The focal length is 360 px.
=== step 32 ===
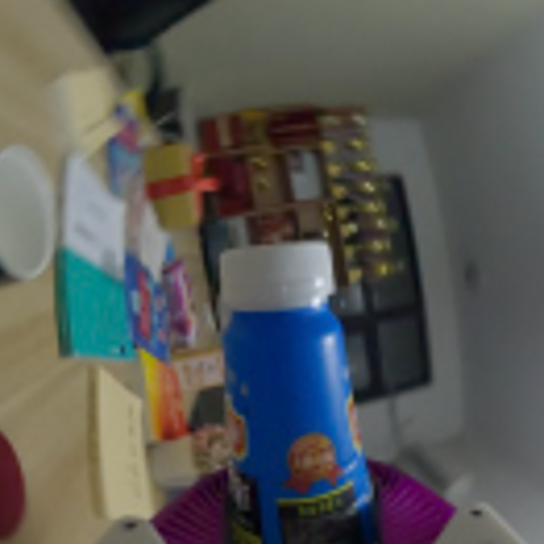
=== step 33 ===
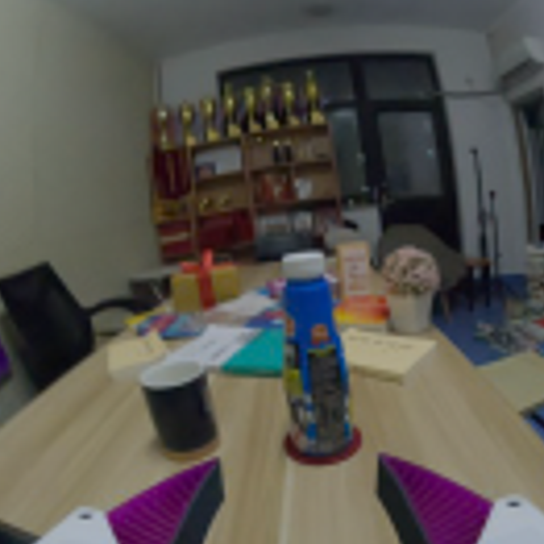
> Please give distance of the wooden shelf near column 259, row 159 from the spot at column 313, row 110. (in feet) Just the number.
2.4
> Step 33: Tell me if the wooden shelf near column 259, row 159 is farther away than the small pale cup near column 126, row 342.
Yes.
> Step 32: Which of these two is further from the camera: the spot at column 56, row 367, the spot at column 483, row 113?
spot at column 483, row 113
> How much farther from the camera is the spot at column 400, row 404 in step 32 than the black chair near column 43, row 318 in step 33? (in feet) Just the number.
6.9
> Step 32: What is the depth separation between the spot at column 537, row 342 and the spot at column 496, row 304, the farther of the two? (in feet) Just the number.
1.8
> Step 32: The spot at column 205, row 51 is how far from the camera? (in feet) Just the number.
7.0
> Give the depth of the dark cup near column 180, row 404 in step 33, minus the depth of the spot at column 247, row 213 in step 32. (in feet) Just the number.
-9.7
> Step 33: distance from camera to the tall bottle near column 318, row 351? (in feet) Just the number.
1.1
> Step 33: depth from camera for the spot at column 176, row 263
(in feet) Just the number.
12.3
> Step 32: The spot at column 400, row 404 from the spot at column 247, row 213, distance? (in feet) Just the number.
8.5
